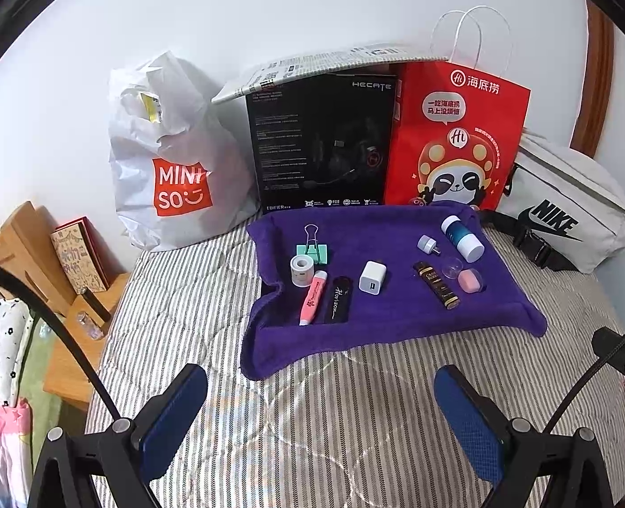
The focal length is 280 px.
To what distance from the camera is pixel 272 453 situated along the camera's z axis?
20.4cm

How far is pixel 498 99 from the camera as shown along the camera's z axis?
30.5cm

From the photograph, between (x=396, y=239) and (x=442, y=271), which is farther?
(x=396, y=239)

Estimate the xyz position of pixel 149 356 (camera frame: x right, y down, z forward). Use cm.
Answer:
(-20.6, 12.1, 28.2)

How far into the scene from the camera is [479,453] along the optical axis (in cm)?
5.8

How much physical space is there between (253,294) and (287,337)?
105mm

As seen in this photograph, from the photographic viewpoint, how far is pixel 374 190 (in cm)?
44.2

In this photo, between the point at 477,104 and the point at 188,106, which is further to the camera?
the point at 477,104

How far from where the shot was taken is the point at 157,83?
0.800 feet

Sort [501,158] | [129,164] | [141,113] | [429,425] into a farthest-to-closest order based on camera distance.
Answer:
[501,158]
[129,164]
[141,113]
[429,425]

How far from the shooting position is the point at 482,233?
0.37 meters

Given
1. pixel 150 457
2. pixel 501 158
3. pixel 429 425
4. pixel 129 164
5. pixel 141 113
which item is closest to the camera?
pixel 150 457

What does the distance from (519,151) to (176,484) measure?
678mm

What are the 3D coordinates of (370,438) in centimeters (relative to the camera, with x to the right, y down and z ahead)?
(5.4, 17.1, 21.0)

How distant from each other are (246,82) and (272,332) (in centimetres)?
28.9

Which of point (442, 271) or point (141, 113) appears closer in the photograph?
point (141, 113)

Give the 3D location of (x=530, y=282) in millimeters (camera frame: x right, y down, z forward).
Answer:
(350, 34, 338)

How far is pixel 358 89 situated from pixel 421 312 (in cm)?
30.8

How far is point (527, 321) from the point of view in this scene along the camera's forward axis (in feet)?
0.88

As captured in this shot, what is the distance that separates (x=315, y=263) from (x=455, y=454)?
0.29 meters

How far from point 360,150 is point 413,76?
0.469 feet

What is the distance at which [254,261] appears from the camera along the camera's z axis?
392 mm

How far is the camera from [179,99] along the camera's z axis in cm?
26.6
